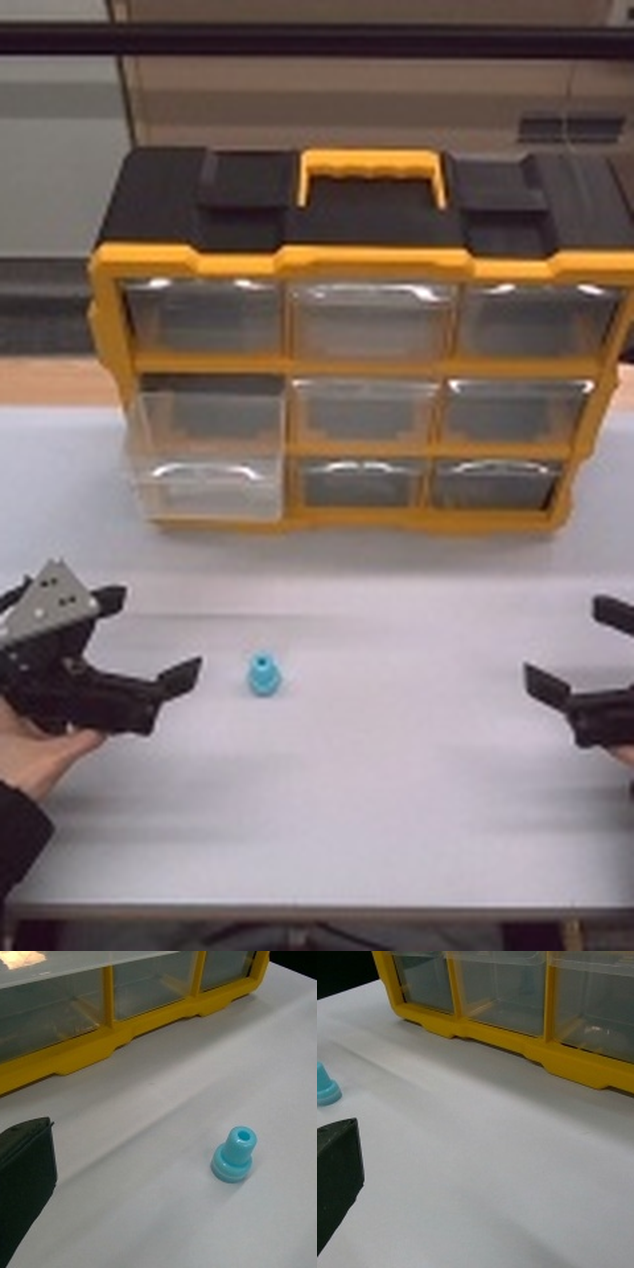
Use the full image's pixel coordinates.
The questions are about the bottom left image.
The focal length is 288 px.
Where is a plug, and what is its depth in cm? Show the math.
Position in the image: (235, 1155)
Opposite edges: (221, 1144), (252, 1167)
Size in the image = √((252 − 221)² + (1167 − 1144)²) = 39 px
Real size ≈ 2.7 cm
Depth = focal length × real size / size in the image = 288 × 2.7 / 39 = 19.9 cm
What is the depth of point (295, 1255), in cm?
16.9
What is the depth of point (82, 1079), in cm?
25.3
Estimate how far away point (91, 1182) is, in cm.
18.7
